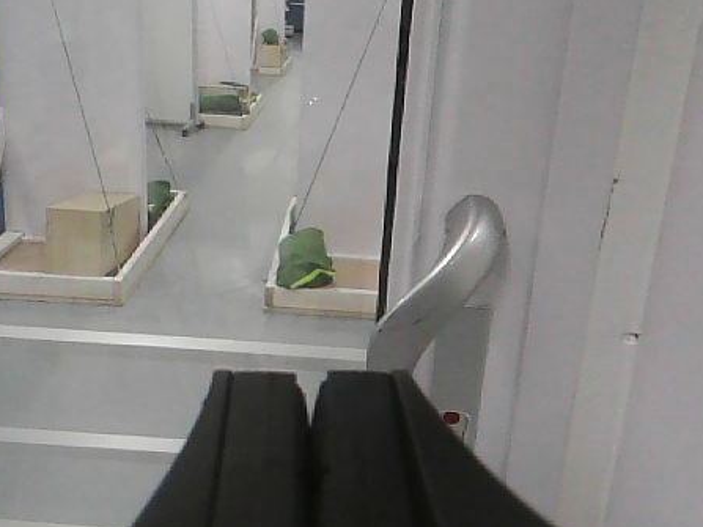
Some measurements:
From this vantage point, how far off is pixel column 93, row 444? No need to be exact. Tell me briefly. Maybe 468 mm.
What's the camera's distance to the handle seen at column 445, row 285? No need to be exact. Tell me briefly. Close to 373 mm.
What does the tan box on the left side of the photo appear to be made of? Cardboard or wood
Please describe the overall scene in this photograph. The photo shows an indoor space with pale walls and a grey floor, seen past a curved silver fitting on the right. Several shallow, light-coloured trays or frames rest on the floor, some holding dark green bundles and one holding a tan box. Two dark gripper fingers are visible at the bottom edge.
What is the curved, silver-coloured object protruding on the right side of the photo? A door handle
